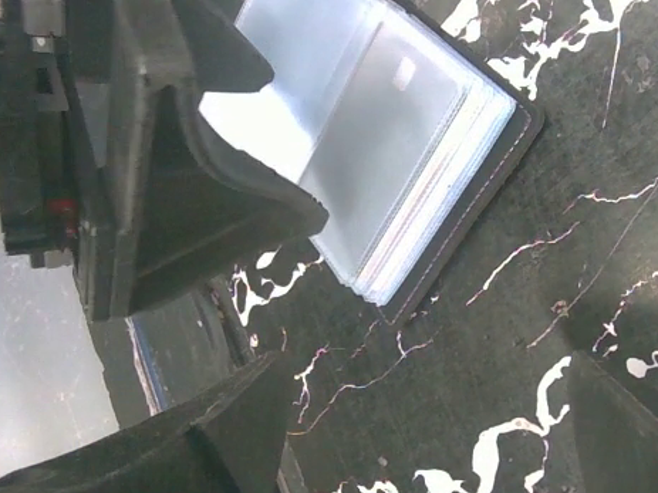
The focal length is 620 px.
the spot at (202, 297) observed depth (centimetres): 36.7
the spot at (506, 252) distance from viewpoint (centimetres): 21.7
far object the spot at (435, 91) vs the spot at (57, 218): spot at (435, 91)
